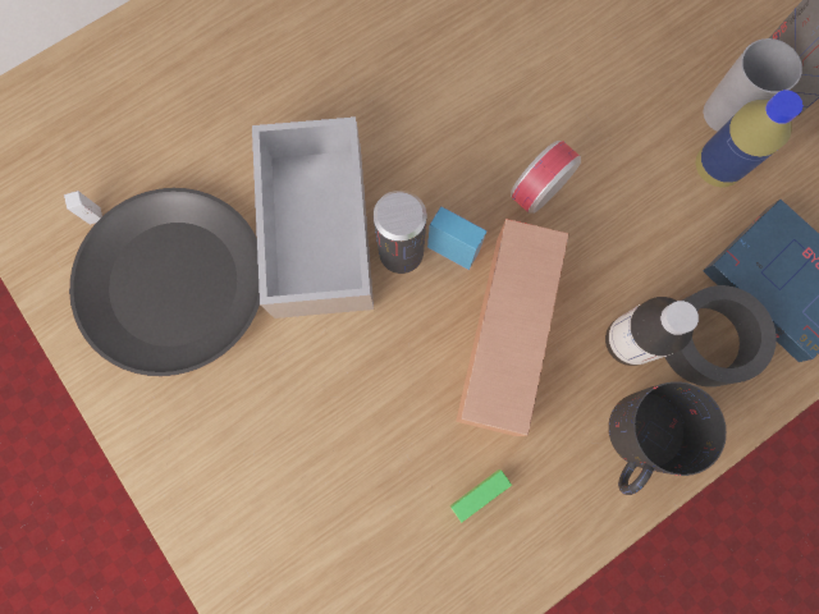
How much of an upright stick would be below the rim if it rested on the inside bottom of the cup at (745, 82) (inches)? 4.0
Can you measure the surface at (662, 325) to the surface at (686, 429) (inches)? 6.4
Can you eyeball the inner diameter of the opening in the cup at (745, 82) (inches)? 2.5
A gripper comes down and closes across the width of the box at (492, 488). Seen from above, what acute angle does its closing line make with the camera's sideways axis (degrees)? 54
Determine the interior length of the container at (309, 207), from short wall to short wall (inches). 7.5
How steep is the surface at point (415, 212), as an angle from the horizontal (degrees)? 2
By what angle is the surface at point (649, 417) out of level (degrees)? 0
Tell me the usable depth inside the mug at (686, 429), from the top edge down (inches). 3.6
